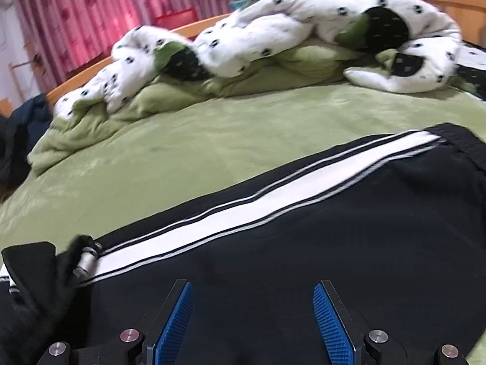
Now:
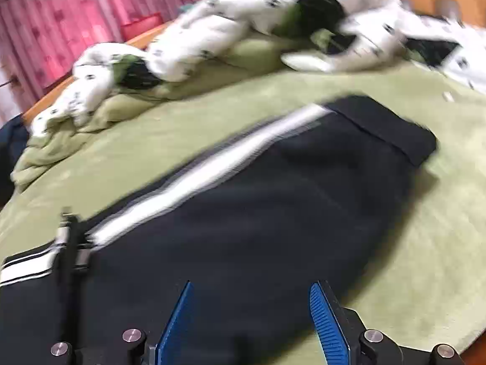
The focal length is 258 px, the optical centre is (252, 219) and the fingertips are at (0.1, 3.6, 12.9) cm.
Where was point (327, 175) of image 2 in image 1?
[444, 204]
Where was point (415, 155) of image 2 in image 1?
out of view
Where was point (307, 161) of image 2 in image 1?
[422, 186]
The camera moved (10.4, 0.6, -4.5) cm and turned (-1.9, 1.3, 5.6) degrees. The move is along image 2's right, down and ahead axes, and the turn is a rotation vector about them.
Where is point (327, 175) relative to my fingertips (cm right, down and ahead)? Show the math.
In image 1: (444, 204)
Lens distortion: too large to triangulate
Depth: about 23.1 cm
Right of the camera: about 7.0 cm
Down from the camera: about -4.1 cm
Offset = (right, down, depth) - fingertips = (7.0, -4.1, 23.1) - (0.1, 3.6, 12.9) = (6.9, -7.7, 10.2) cm
If I closed now, would that point be between the fingertips? no
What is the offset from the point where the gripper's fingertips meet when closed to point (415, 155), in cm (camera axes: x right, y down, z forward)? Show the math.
In image 1: out of view, so can't triangulate
Depth: about 19.7 cm
Right of the camera: about 15.0 cm
Down from the camera: about -5.9 cm
Offset = (right, down, depth) - fingertips = (15.0, -5.9, 19.7) - (0.1, 3.6, 12.9) = (14.9, -9.5, 6.8) cm
If I closed now, would that point be between the fingertips? no
